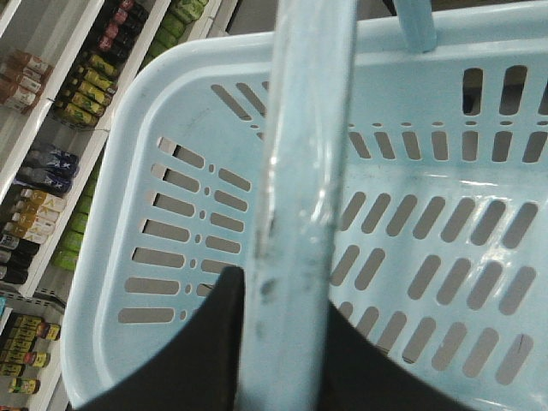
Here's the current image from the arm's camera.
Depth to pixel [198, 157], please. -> 0.291 m
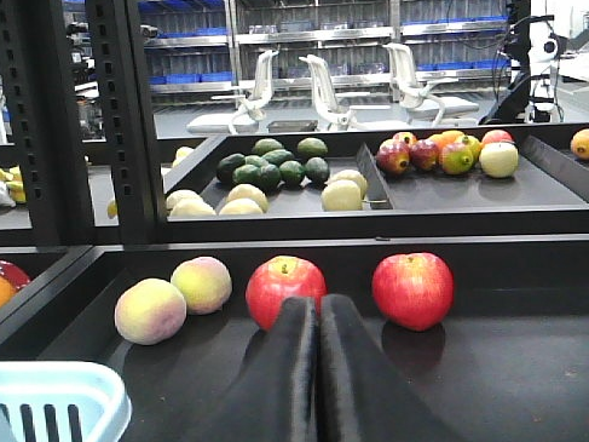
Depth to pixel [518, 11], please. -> 2.241 m
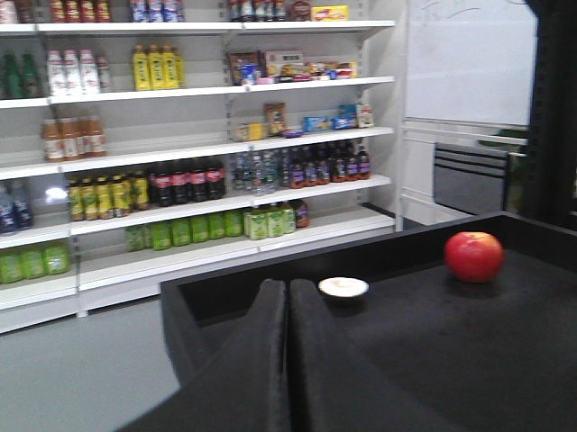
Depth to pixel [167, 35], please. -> 2.328 m
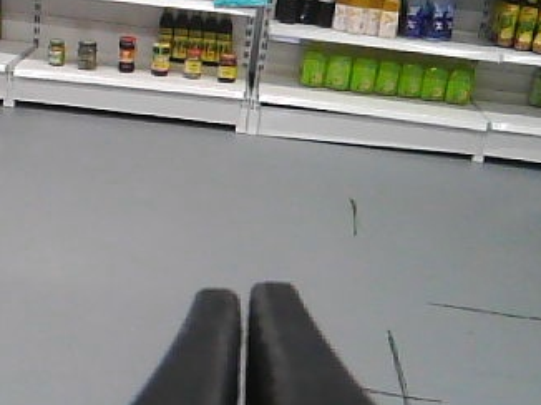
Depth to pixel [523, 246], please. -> 2.471 m
